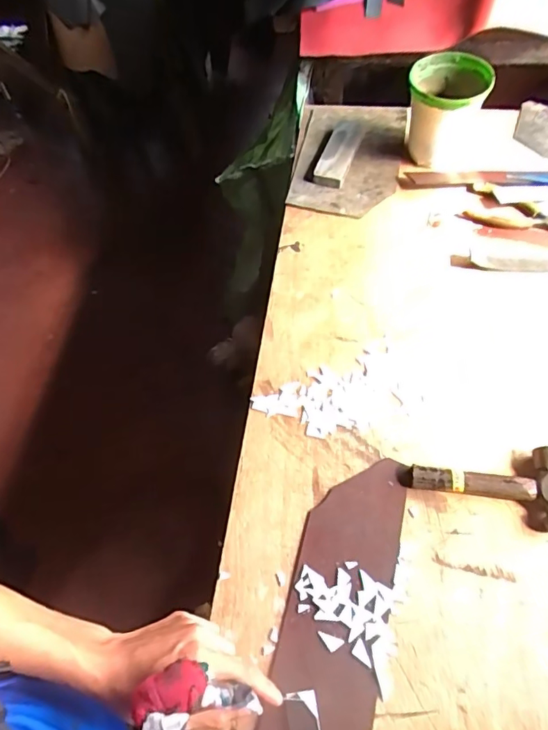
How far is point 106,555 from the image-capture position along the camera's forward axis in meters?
1.35

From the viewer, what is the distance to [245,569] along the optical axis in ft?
1.71

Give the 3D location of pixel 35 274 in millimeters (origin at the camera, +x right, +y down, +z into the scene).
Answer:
(-898, -341, 1852)

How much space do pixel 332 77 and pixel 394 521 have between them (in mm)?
978

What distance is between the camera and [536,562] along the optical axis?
49.9 centimetres

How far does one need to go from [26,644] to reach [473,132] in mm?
899

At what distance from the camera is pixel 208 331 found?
1532mm

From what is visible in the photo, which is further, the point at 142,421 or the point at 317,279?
the point at 142,421

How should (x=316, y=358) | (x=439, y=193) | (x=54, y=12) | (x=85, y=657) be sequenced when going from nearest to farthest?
1. (x=85, y=657)
2. (x=316, y=358)
3. (x=439, y=193)
4. (x=54, y=12)

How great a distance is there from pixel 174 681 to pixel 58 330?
1.54 m

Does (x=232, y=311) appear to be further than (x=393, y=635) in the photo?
Yes

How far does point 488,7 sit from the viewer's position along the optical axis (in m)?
0.82

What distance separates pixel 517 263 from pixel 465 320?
0.408 feet

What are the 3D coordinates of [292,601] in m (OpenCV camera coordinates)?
(0.019, 0.239, 0.498)

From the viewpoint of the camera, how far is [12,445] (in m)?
1.44

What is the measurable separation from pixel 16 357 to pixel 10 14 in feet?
4.58

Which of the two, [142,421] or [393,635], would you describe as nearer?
[393,635]

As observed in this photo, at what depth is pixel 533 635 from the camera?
1.524 ft

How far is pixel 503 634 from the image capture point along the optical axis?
18.41 inches

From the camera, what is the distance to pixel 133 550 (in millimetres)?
1373

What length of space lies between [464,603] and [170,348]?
1.23 metres

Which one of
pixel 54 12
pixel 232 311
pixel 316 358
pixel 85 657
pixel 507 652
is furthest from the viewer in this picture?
pixel 54 12

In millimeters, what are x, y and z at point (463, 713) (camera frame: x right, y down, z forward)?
(170, 313, 442)
